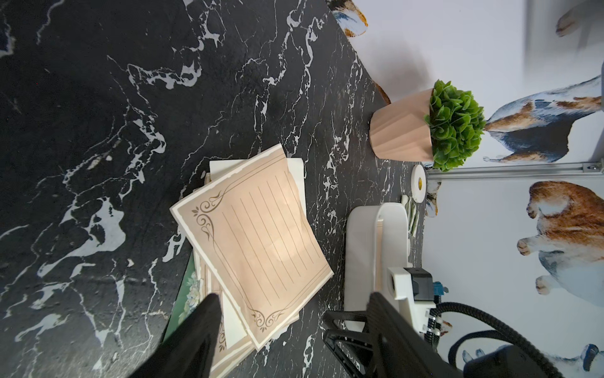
the tan ruled stationery paper seen at (242, 219) left or right of hand:
Left
the tan ruled stationery paper seen at (242, 219) offset from the gripper tips along pointing direction:
118 millimetres
